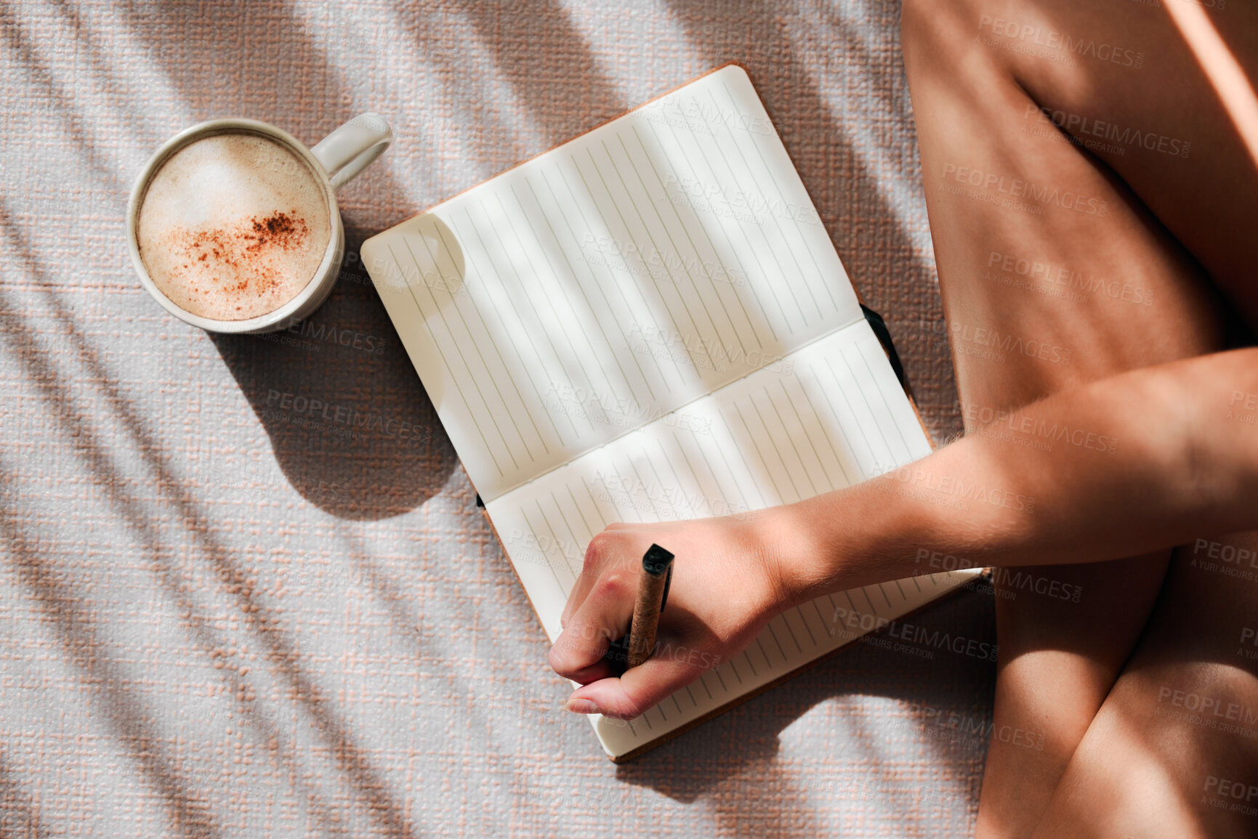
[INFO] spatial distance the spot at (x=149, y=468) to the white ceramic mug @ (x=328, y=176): 0.173 m.
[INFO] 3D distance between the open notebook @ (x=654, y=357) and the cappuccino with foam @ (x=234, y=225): 0.192 m.
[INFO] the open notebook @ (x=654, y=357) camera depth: 0.498 m.
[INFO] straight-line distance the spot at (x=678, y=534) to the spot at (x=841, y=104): 0.236 m.
